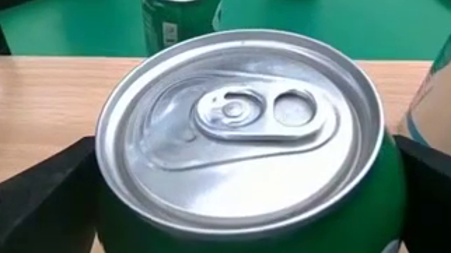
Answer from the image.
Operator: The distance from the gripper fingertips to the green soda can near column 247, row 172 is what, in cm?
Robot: About 2.8 cm
